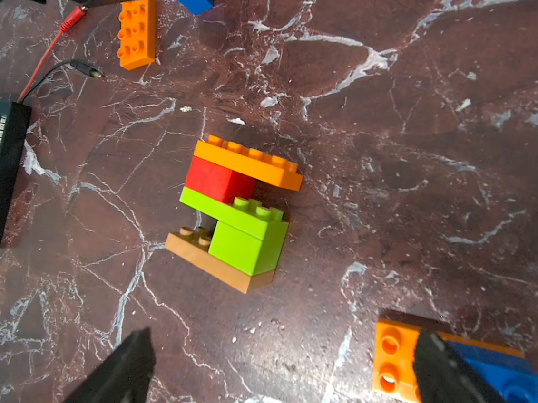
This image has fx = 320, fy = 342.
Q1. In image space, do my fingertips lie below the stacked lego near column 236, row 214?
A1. Yes.

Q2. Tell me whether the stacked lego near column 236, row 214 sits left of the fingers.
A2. Yes

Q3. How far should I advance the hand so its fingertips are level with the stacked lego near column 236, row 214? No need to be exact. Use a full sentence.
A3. In the pointing direction, the distance still to close between the jaws and the stacked lego near column 236, row 214 is 91 millimetres.

